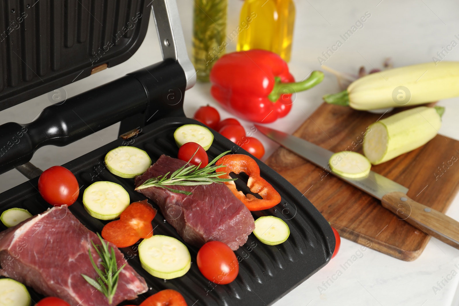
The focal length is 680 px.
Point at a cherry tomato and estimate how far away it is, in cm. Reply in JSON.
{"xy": [217, 263], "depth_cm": 52.9}
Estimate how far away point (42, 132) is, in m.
0.586
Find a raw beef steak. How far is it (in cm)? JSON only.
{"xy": [199, 208], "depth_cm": 56.1}
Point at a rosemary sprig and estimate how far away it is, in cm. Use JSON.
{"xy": [188, 176], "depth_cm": 57.6}
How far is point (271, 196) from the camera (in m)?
0.595
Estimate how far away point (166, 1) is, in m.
0.628
